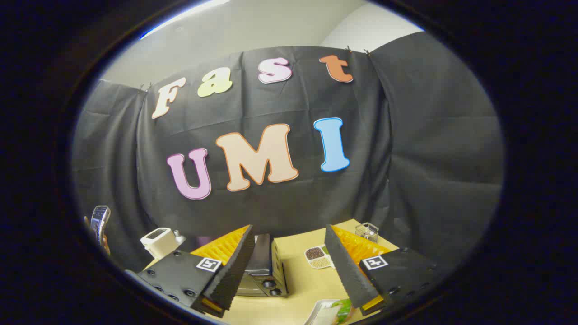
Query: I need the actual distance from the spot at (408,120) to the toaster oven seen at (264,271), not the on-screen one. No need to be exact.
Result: 98 centimeters.
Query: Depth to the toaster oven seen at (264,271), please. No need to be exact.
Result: 25 centimeters.
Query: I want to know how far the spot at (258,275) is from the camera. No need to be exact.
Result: 24 centimeters.
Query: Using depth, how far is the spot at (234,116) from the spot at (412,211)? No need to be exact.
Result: 119 centimeters.
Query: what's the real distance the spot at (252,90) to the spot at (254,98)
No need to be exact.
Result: 6 centimeters.
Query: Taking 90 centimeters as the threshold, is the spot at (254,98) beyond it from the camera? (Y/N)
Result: N.
